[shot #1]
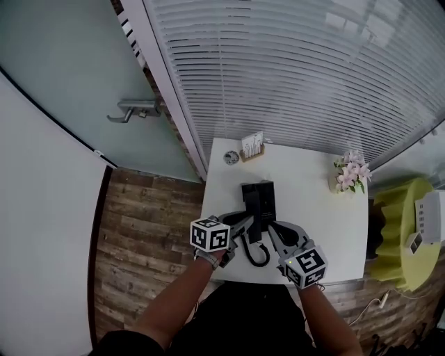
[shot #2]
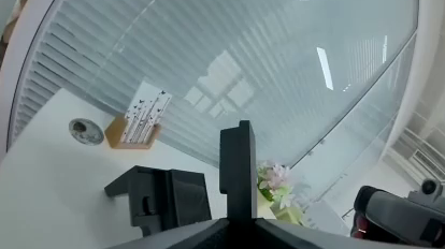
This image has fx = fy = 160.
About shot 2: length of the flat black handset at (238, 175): 7 cm
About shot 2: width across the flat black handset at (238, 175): 3 cm
